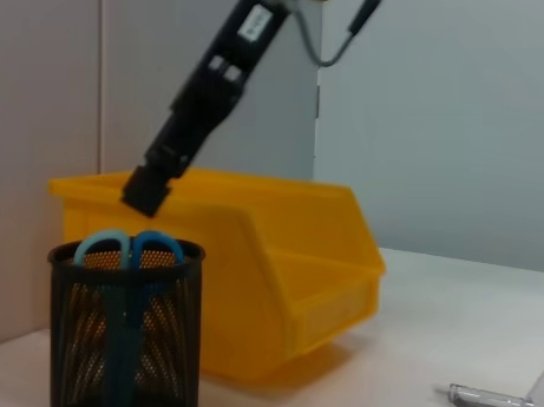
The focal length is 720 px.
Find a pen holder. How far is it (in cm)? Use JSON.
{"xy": [125, 325], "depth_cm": 36.5}
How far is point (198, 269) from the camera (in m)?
0.393
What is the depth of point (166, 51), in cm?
67.9
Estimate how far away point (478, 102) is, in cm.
93.6
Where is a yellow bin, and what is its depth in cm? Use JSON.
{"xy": [293, 270], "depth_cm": 58.7}
